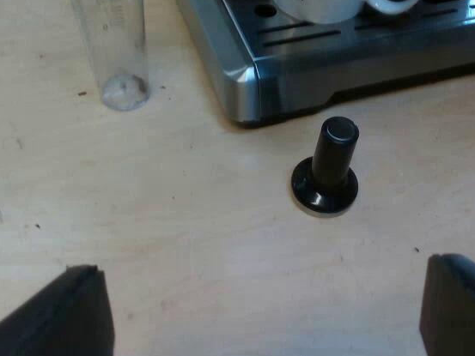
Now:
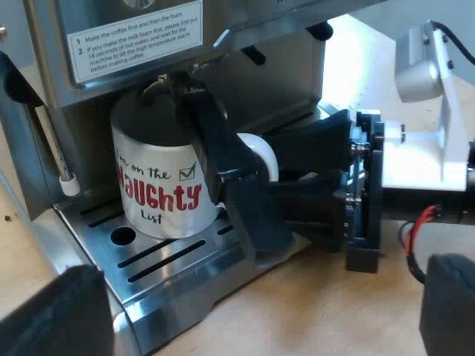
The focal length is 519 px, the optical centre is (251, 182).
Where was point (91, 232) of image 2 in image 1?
[238, 2]
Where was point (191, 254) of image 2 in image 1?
[324, 39]
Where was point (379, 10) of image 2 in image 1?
out of view
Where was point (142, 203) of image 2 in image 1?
out of view
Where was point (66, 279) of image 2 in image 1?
on the gripper
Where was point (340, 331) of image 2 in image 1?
[451, 155]
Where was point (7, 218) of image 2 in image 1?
out of view
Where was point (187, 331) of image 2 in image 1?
[302, 117]
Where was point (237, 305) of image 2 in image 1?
[354, 109]
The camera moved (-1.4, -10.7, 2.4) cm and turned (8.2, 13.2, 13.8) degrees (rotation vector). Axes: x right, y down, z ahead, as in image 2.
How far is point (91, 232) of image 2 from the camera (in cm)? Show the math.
In image 1: (238, 2)
Lens distortion: small
Corrected for the turn = (238, 2) rotated by (-8.2, -13.2, -13.8) degrees = (85, 98)
Shift in y = 98 - 232 = -134 px
Pixels from centre = 98 - 182 = -84 px
Depth = (focal length · move down - pixels from centre · move ahead) / shift = (519 · (-10.7) - (-84) · 2.4) / (-134) = (-5553.3 - (-201.6)) / (-134) = -5351.7 / (-134) = 39.9 cm
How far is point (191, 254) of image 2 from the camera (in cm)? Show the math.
In image 1: (324, 39)
Lens distortion: small
Corrected for the turn = (324, 39) rotated by (-8.2, -13.2, -13.8) degrees = (178, 117)
Shift in y = 117 - 254 = -137 px
Pixels from centre = 117 - 182 = -65 px
Depth = (focal length · move down - pixels from centre · move ahead) / shift = (519 · (-10.7) - (-65) · 2.4) / (-137) = (-5553.3 - (-156)) / (-137) = -5397.3 / (-137) = 39.4 cm
